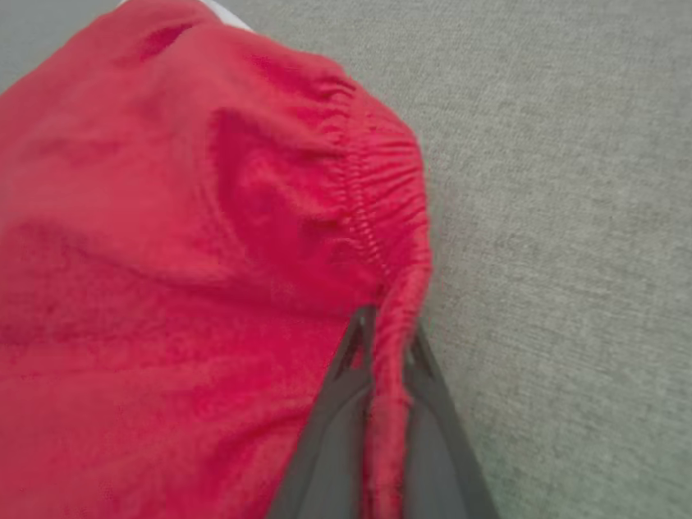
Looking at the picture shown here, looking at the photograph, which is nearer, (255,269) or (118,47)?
(255,269)

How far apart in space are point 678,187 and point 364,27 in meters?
0.14

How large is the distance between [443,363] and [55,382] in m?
0.10

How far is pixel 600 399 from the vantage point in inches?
3.34

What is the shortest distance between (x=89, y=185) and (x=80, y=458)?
0.07 metres

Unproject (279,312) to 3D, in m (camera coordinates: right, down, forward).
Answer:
(-0.017, 0.014, 0.106)

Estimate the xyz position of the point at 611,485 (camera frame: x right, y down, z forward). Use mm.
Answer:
(55, 47, 77)

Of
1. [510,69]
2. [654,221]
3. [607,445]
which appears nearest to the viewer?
[607,445]

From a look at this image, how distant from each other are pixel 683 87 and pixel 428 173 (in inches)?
3.35

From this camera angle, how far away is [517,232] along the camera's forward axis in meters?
0.11

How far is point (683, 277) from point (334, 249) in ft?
0.28

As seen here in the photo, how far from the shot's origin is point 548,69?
0.452 feet

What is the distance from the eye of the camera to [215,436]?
9.5 centimetres

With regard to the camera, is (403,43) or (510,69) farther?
(403,43)

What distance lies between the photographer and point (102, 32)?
158 millimetres

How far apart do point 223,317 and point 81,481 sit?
51mm

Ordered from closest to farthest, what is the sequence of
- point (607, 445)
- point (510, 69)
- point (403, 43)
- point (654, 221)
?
point (607, 445), point (654, 221), point (510, 69), point (403, 43)

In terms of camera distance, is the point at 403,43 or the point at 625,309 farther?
the point at 403,43

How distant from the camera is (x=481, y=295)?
10.4 cm

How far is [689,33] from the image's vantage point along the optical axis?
131 millimetres

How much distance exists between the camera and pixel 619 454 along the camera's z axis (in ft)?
0.26

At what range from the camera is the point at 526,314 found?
0.323 ft

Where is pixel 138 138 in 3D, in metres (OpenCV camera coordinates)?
(-0.061, -0.035, 0.124)
